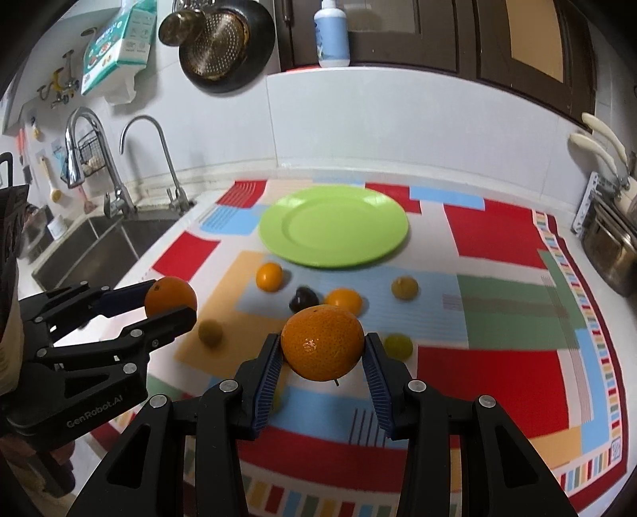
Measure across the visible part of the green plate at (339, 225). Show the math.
Real size ≈ 21.4 cm
Opposite edges: (259, 226), (408, 226)
Apparent size = 408 − 259 = 149 px
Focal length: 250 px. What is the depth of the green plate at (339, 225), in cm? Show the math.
Distance = focal length × real size / apparent size = 250 × 21.4 / 149 = 35.9 cm
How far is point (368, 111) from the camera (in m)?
0.36
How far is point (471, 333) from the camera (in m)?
0.21
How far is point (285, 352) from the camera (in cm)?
10.8
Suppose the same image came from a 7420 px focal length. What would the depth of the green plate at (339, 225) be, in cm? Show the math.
Distance = focal length × real size / apparent size = 7420 × 21.4 / 149 = 1065.7 cm
